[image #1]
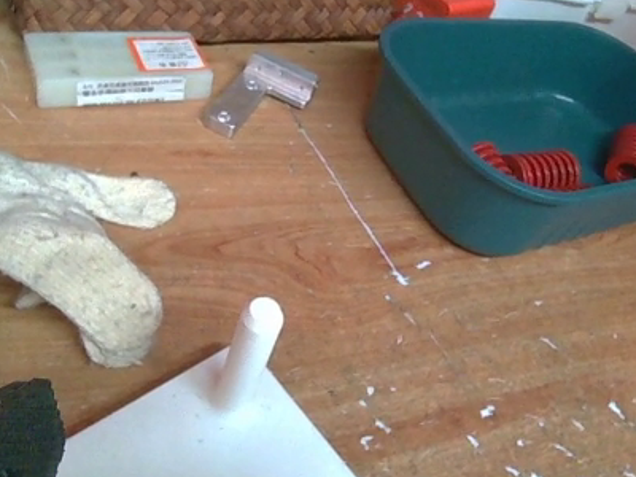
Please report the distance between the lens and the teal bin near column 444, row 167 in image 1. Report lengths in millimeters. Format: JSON {"answer_mm": 322}
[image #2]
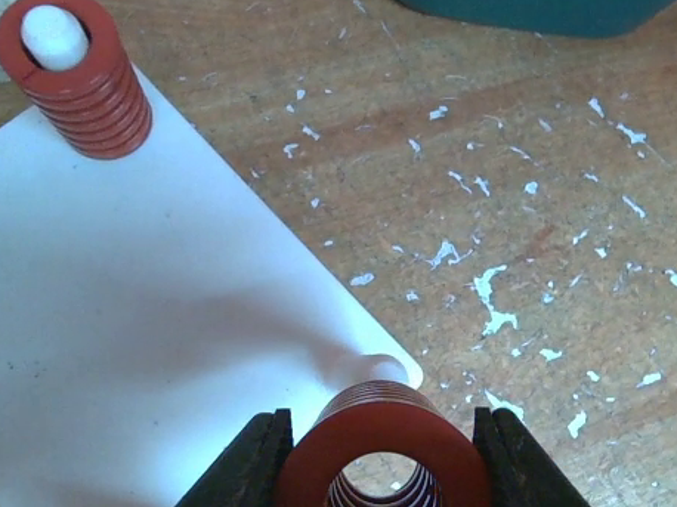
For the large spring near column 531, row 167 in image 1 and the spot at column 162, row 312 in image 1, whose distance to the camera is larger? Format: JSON {"answer": "large spring near column 531, row 167 in image 1"}
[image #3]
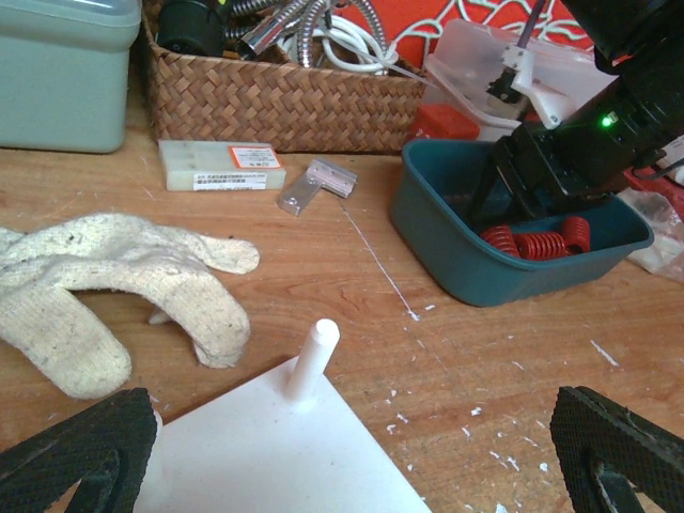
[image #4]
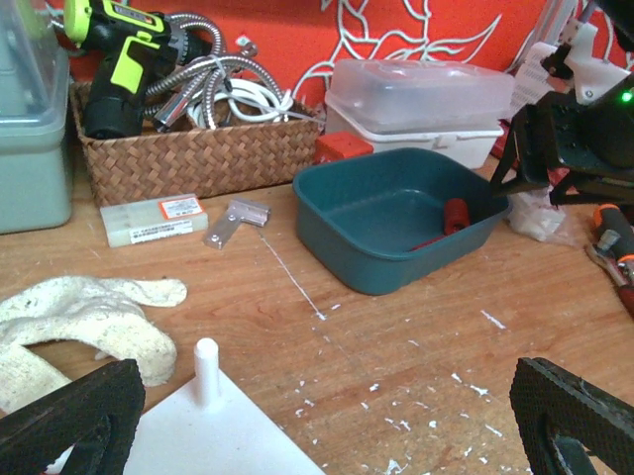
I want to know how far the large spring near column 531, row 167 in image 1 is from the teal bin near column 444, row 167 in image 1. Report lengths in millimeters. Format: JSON {"answer_mm": 84}
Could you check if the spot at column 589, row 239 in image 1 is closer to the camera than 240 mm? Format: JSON {"answer": false}
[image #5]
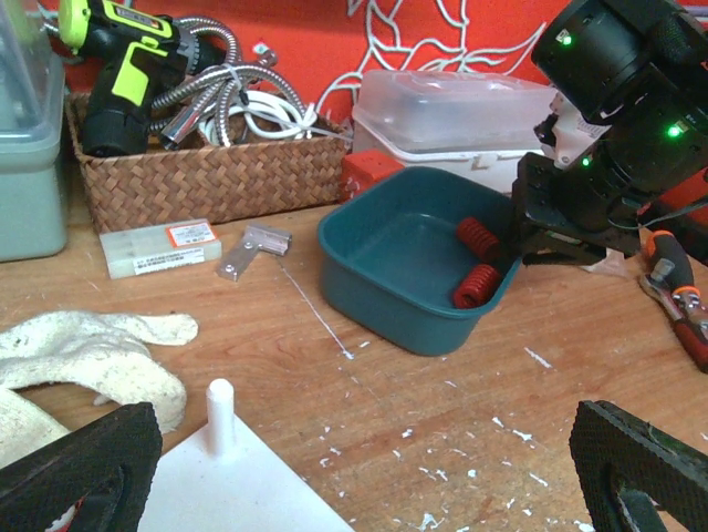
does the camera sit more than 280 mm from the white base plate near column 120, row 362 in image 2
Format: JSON {"answer": false}
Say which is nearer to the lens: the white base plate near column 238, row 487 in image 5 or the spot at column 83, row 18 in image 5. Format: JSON {"answer": "white base plate near column 238, row 487 in image 5"}
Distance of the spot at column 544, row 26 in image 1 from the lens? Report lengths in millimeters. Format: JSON {"answer_mm": 442}
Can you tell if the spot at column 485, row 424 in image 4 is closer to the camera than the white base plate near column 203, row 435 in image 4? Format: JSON {"answer": false}
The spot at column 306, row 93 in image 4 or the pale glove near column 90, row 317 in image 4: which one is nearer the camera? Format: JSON {"answer": "pale glove near column 90, row 317 in image 4"}
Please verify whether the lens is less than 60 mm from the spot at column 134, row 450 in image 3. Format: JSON {"answer": false}
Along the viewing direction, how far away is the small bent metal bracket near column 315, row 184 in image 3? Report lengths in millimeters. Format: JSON {"answer_mm": 381}
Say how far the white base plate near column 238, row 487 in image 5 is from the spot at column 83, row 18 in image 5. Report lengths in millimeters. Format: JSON {"answer_mm": 436}
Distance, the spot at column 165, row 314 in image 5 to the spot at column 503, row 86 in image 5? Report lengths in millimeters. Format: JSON {"answer_mm": 508}
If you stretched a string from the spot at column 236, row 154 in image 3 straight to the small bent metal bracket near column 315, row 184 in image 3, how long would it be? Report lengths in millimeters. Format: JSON {"answer_mm": 73}
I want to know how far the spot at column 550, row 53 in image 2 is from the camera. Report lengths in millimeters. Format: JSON {"answer_mm": 246}
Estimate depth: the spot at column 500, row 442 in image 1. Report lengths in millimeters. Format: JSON {"answer_mm": 277}
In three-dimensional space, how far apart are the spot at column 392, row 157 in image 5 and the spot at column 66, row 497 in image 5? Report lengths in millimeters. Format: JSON {"answer_mm": 500}
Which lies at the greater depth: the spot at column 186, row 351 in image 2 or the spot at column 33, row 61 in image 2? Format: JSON {"answer": "spot at column 186, row 351 in image 2"}
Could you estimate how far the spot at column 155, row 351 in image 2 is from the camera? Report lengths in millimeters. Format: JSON {"answer_mm": 191}
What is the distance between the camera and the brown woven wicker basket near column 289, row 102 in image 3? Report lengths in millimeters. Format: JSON {"answer_mm": 367}
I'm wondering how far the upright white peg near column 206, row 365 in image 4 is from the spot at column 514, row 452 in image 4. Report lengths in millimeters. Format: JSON {"answer_mm": 227}
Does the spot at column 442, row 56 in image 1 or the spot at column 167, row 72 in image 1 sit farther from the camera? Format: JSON {"answer": "spot at column 442, row 56 in image 1"}
